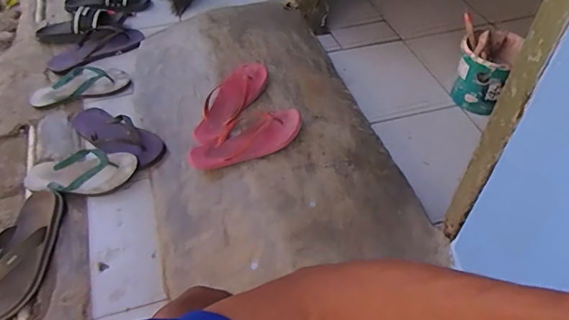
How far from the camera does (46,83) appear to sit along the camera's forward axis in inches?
50.80

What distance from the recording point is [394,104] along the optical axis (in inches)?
49.17

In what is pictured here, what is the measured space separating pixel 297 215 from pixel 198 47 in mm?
639

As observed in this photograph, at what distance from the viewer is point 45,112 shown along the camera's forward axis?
1217mm

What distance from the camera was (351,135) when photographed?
1005mm

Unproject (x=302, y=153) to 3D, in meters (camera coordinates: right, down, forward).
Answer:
(0.037, -0.014, 0.973)

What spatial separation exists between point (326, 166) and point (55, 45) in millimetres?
971

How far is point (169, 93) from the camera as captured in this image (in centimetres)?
118.6

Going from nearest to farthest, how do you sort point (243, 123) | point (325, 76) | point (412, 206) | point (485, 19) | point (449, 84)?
point (412, 206) → point (243, 123) → point (325, 76) → point (449, 84) → point (485, 19)

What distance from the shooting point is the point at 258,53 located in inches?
47.45

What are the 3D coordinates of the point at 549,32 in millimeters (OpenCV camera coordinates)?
(300, -145, 526)

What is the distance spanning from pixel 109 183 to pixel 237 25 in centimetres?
57.1

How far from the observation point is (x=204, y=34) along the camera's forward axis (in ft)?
4.283

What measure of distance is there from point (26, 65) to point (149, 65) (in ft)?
1.242

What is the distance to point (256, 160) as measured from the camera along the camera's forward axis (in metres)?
0.978

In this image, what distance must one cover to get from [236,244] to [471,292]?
2.155ft

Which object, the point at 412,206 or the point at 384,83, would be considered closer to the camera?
the point at 412,206

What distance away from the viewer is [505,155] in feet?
2.105

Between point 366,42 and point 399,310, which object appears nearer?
point 399,310

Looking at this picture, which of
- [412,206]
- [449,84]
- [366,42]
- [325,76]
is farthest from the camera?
[366,42]

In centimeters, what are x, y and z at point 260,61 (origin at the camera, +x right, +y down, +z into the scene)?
(-6.2, -25.2, 118.8)

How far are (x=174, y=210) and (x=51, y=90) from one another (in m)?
0.575

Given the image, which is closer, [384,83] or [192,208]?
[192,208]
